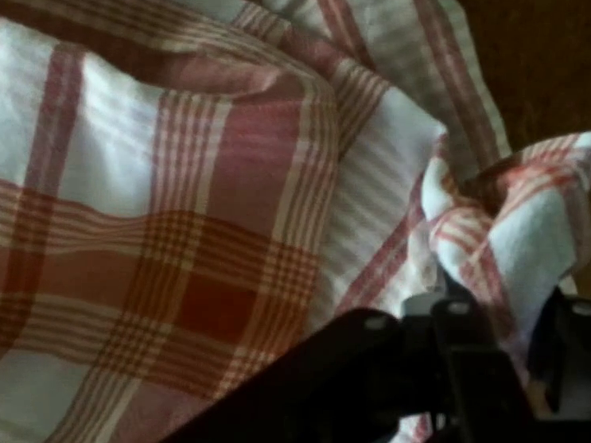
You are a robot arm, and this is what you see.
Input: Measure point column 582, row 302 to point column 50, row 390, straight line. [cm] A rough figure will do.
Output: Roughly 19cm
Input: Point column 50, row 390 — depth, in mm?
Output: Roughly 229mm
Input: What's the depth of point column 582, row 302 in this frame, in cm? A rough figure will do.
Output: Roughly 12cm
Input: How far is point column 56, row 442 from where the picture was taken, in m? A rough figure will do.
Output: Roughly 0.22m
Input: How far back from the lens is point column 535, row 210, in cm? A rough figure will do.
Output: Roughly 14cm
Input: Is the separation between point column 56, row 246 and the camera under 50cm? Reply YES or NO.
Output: YES
